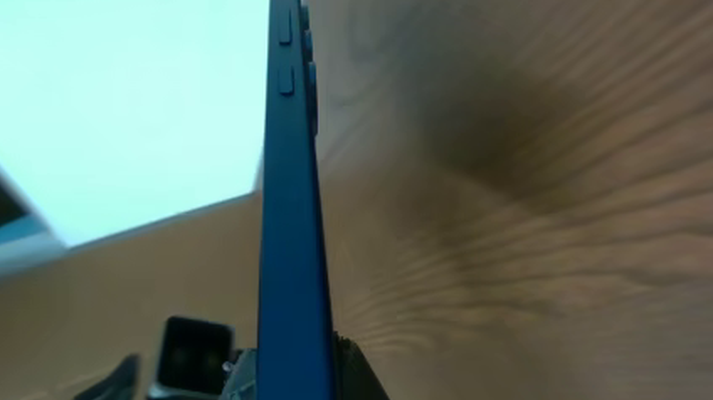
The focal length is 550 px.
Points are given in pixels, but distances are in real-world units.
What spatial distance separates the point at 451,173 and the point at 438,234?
0.204ft

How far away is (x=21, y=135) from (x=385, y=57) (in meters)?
0.42

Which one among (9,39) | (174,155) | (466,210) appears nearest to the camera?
(466,210)

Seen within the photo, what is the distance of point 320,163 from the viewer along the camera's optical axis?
62.2cm

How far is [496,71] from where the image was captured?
0.31 meters

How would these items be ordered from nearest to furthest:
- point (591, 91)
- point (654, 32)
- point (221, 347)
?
point (654, 32) < point (591, 91) < point (221, 347)

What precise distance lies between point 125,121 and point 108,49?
0.479ft

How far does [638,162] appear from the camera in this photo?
0.25m

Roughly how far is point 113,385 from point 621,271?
0.23 meters

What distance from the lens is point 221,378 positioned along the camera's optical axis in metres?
0.28

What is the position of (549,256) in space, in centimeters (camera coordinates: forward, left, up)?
(32.2, -10.6, -3.1)

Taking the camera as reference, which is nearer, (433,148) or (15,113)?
(433,148)

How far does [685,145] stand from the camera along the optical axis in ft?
0.76

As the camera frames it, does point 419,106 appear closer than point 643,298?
No

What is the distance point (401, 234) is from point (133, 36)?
11.95 inches

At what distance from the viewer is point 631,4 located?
0.755 feet

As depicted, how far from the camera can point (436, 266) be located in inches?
17.66

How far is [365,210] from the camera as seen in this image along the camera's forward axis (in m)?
0.55

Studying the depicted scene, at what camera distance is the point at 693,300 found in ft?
0.82

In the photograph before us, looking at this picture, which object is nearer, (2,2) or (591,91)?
(591,91)

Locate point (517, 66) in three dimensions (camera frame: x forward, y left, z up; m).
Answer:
(0.298, -0.083, 0.070)

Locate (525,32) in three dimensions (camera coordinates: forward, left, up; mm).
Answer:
(284, -83, 84)

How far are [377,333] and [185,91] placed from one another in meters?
0.35
